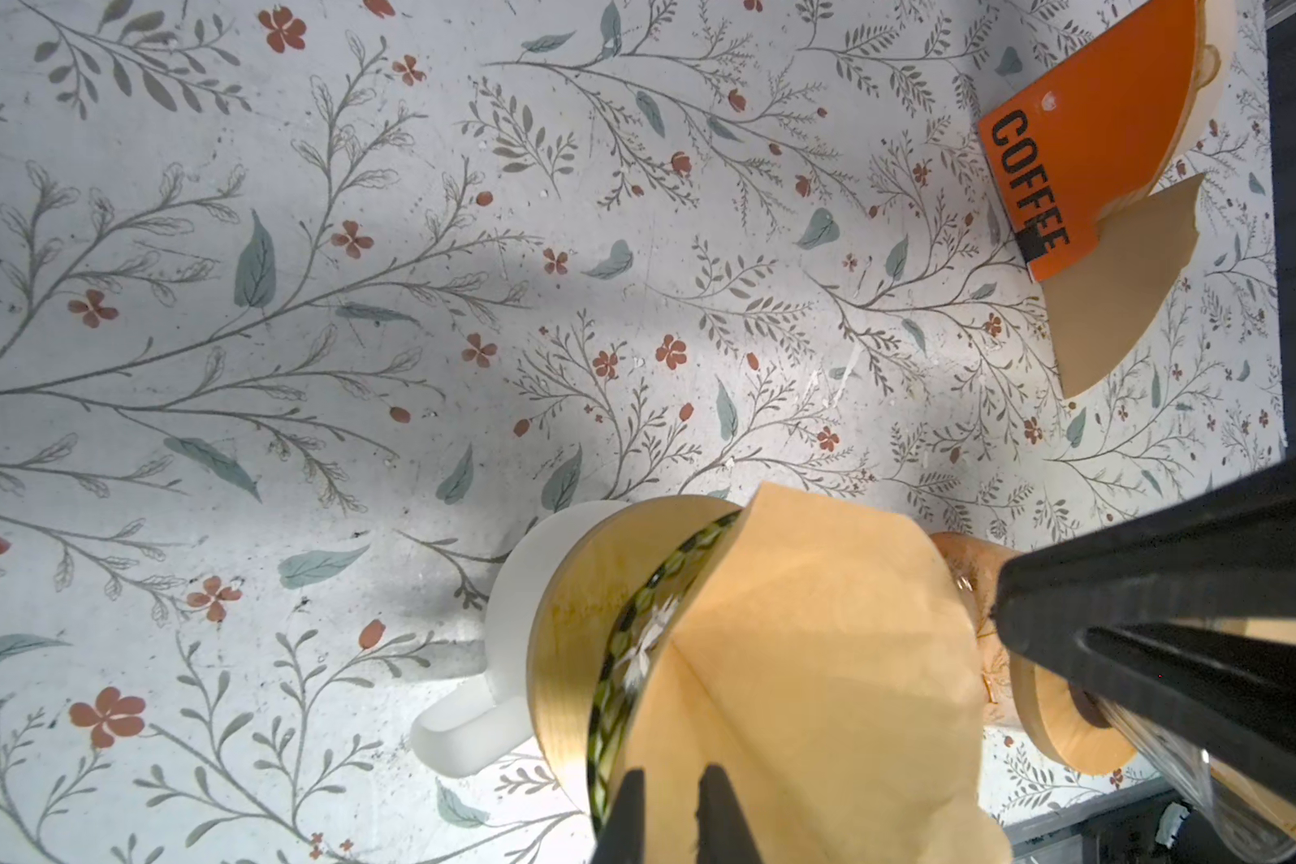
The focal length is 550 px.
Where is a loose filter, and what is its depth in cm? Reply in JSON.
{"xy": [1123, 295], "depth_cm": 34.5}
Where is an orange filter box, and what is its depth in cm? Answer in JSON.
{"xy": [1099, 143], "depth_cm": 33.0}
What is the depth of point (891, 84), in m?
0.348
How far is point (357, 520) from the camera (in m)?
0.222
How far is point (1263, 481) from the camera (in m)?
0.096
